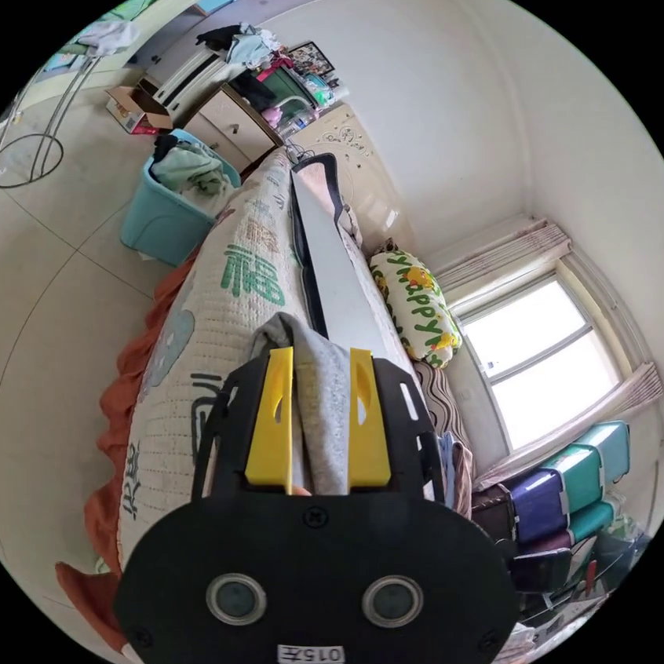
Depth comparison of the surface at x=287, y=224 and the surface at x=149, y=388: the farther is the surface at x=287, y=224.
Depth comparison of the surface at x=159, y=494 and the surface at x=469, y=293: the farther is the surface at x=469, y=293.
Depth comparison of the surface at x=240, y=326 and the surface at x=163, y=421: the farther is the surface at x=240, y=326.
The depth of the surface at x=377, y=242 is 263.8 centimetres.
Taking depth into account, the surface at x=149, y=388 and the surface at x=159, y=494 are 13.7 centimetres apart.
